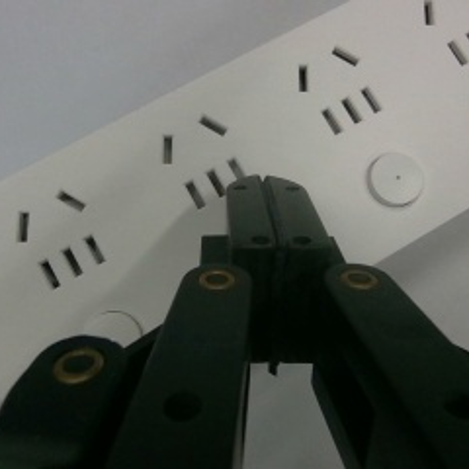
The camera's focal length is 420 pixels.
In reality, the round button at (x=395, y=172) is 1.5 centimeters wide.
Measured from the camera, the white power strip is 11.6 centimeters away.
